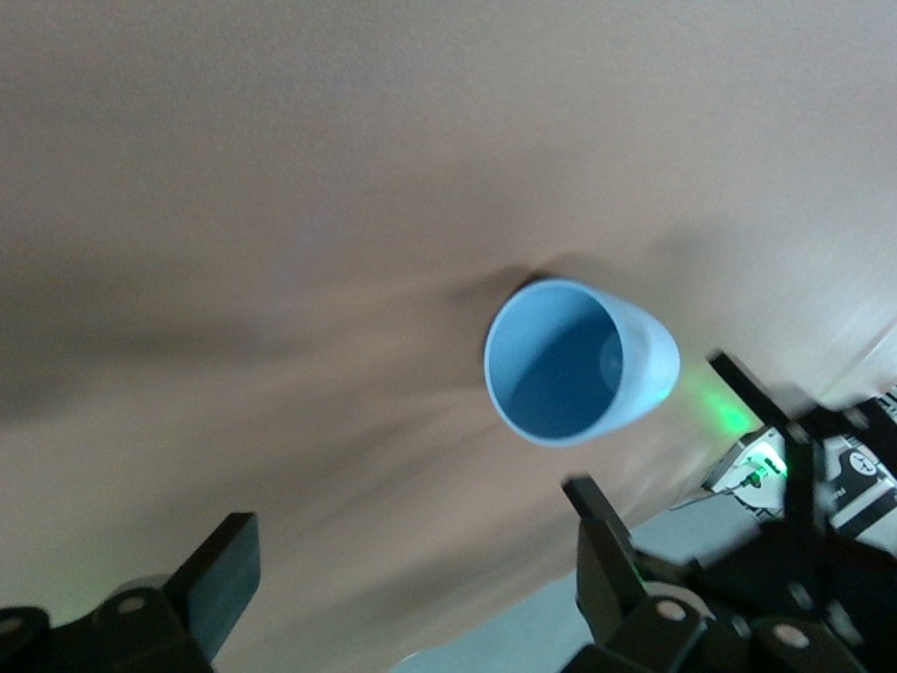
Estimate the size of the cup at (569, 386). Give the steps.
True span ≈ 8.1 cm
Opposite edges: (546, 444), (607, 293)
Span in pixels = √((607 − 546)² + (444 − 293)²) = 163 px
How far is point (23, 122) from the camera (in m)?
0.130
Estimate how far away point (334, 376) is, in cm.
24.9
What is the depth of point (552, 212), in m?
0.249
